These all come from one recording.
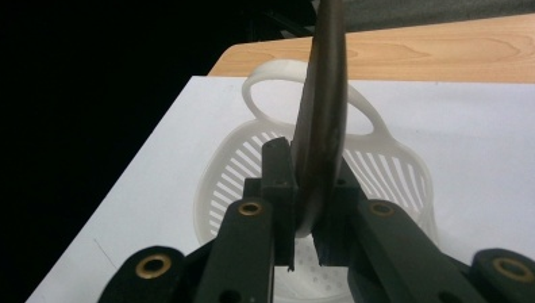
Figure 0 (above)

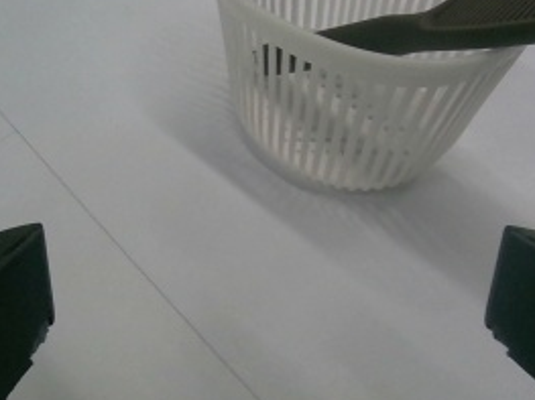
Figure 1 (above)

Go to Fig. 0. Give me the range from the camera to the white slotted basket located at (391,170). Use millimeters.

The estimated depth of the white slotted basket located at (391,170) from the camera is 158 mm.

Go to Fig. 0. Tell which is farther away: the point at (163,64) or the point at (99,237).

From the camera's viewpoint, the farther of the point at (163,64) and the point at (99,237) is the point at (163,64).

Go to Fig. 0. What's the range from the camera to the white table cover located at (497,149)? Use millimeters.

From where the picture was taken, the white table cover located at (497,149) is about 198 mm away.

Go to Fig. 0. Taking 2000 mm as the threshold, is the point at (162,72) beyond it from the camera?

no

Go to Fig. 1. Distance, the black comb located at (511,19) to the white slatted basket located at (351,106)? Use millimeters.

The Euclidean distance from the black comb located at (511,19) to the white slatted basket located at (351,106) measures 58 mm.

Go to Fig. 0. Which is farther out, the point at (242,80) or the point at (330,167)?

Of the point at (242,80) and the point at (330,167), the one sitting further away is the point at (242,80).

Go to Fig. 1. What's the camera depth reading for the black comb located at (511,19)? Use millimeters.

The camera sees the black comb located at (511,19) at a depth of 151 mm.

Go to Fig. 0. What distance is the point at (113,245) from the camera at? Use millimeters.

The point at (113,245) lies at roughly 379 mm from the camera.

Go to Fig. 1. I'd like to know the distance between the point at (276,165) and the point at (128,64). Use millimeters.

The distance separating the point at (276,165) and the point at (128,64) is roughly 128 mm.

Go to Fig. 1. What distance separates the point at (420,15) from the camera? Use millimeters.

The scene depth at the point at (420,15) is 188 mm.

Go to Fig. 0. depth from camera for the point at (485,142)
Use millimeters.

Looking through the camera, the point at (485,142) is about 204 mm away.

